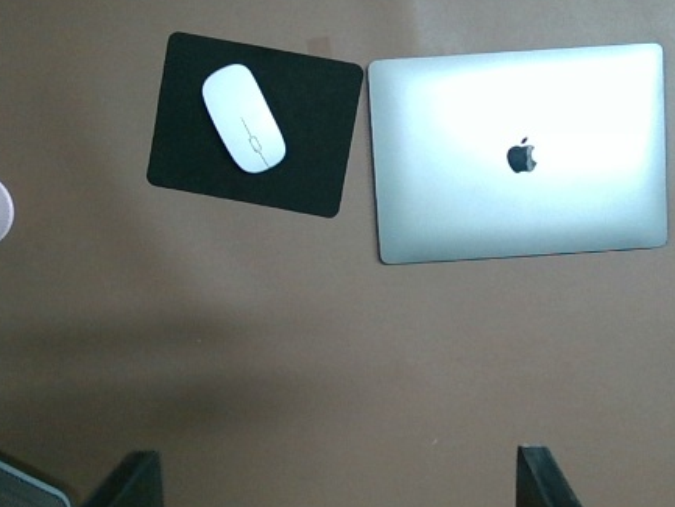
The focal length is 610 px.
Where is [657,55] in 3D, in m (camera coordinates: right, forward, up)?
(0.328, 0.589, 0.203)

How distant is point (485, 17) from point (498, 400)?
1.329ft

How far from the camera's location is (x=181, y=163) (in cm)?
64.9

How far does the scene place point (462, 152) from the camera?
2.025 ft

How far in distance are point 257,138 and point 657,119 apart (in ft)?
1.35

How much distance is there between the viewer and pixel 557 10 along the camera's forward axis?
596 millimetres

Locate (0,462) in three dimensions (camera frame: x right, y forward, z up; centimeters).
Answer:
(-35.8, 67.5, -22.3)

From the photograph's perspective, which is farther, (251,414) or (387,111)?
(251,414)

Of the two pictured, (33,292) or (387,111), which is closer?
(387,111)

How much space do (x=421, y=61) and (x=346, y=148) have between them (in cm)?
11.8

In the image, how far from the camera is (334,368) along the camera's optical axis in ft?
2.17

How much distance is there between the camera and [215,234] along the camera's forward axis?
2.152ft

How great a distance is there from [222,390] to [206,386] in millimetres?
18

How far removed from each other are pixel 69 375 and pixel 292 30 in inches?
17.56

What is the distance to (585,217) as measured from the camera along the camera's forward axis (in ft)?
2.02

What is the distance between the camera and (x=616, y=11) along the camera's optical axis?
0.59m

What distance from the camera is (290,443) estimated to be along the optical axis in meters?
0.68

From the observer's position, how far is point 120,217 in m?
0.66

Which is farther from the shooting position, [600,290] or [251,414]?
[251,414]

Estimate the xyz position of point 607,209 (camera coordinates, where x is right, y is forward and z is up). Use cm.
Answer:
(28.2, 61.2, 4.6)

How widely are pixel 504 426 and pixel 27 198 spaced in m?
0.57
